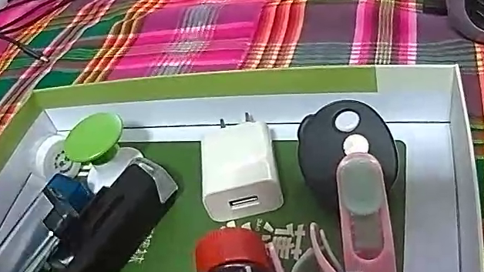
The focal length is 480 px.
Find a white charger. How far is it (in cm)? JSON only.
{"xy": [241, 185], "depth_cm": 19.2}
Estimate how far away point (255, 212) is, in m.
0.204
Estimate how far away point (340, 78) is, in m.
0.213
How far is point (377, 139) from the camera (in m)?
0.190
